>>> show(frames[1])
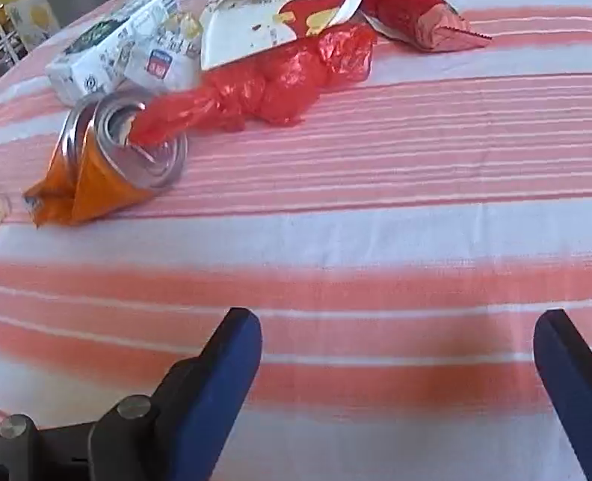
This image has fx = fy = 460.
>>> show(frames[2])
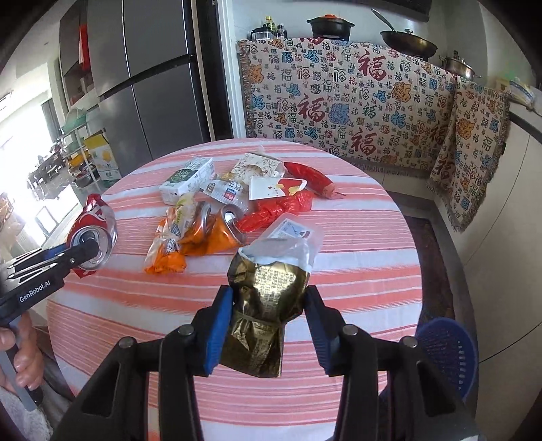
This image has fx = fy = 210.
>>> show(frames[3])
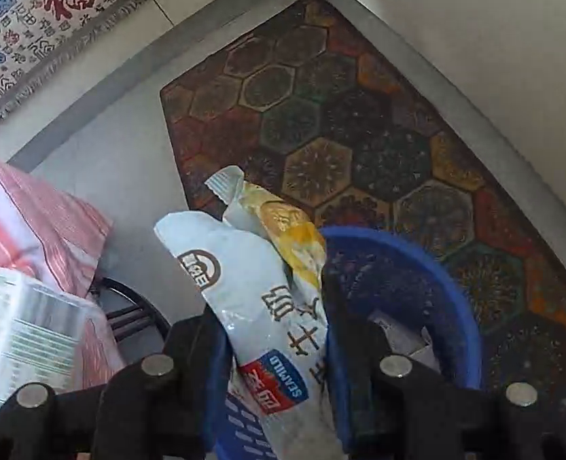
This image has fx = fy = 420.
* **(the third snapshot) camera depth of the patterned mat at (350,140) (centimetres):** 69.3
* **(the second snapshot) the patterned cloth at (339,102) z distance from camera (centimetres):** 69.8
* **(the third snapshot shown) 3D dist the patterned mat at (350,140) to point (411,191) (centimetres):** 14.7
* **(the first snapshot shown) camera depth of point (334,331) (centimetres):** 15.4
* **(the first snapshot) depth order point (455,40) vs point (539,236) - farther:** point (455,40)
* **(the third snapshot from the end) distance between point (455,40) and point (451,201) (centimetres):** 11.0
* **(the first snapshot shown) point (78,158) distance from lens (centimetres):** 20.9
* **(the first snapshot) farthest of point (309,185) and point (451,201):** point (309,185)
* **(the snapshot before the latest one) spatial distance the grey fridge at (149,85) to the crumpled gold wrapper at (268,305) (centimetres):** 106.8
